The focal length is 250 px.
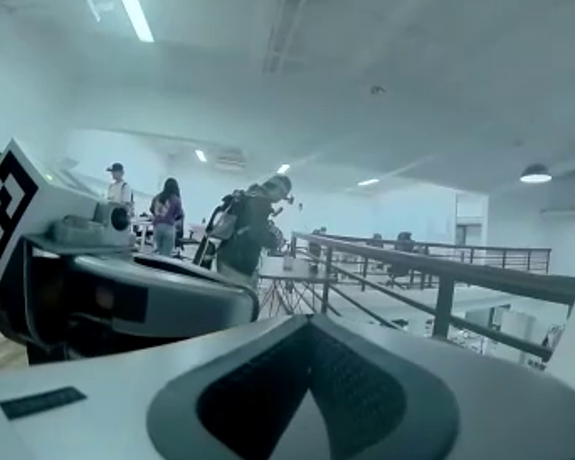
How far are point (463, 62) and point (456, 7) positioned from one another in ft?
3.20

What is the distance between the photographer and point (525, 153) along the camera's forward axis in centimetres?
384.9

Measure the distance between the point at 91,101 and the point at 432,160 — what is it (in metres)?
5.96

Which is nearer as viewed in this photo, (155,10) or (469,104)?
(155,10)

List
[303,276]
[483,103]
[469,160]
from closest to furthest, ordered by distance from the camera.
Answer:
[303,276] → [483,103] → [469,160]

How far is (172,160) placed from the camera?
649.2 centimetres

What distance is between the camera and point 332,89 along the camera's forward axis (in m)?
3.63

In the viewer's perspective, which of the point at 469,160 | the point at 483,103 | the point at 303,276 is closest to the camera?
the point at 303,276

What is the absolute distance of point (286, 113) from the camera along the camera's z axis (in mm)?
3794

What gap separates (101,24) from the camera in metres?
2.52

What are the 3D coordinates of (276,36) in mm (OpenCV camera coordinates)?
(-181, -2418, 2665)

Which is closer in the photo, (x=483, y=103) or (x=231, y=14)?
(x=231, y=14)

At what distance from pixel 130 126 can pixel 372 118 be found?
3.96 metres

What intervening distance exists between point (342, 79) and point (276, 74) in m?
1.05

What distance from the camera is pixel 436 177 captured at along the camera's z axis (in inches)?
166.39

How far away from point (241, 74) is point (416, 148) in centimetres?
320.0

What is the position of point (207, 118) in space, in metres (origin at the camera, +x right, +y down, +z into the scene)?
(-1.288, -1.731, 3.721)

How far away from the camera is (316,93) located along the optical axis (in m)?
3.66

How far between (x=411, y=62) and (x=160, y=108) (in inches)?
151.61

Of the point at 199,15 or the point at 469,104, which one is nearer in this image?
the point at 199,15

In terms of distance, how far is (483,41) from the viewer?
2112 mm

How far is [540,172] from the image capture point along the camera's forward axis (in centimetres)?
271.9

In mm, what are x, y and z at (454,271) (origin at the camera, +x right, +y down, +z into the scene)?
(701, 191, 955)
